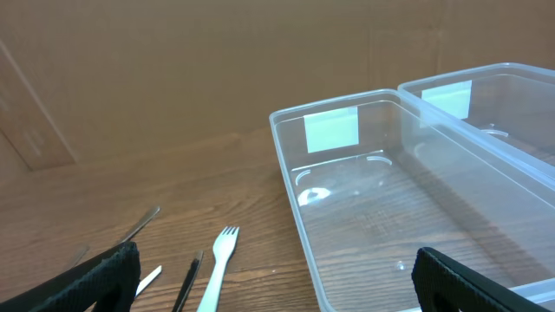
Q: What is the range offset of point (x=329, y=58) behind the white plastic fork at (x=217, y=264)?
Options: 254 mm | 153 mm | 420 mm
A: 254 mm
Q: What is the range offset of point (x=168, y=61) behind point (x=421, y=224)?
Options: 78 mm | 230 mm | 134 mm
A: 230 mm
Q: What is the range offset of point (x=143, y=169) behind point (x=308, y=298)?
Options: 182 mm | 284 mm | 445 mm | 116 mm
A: 284 mm
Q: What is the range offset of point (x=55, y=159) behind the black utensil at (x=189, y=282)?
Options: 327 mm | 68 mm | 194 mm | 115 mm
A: 327 mm
